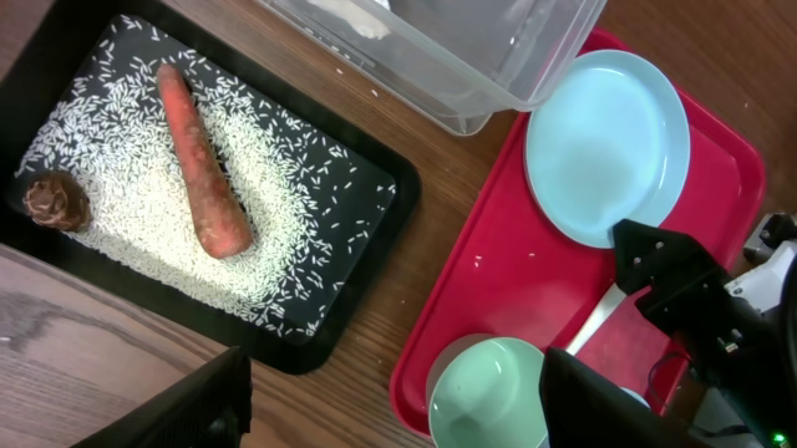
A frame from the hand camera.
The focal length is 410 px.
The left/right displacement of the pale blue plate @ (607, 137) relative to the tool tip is 204 millimetres to the right.
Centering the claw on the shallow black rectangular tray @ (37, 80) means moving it 239 millimetres to the left and 42 millimetres up.
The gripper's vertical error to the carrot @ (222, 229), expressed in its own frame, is 55 millimetres down.
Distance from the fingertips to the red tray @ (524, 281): 317 millimetres.
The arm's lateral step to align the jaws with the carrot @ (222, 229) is 124 millimetres to the left.
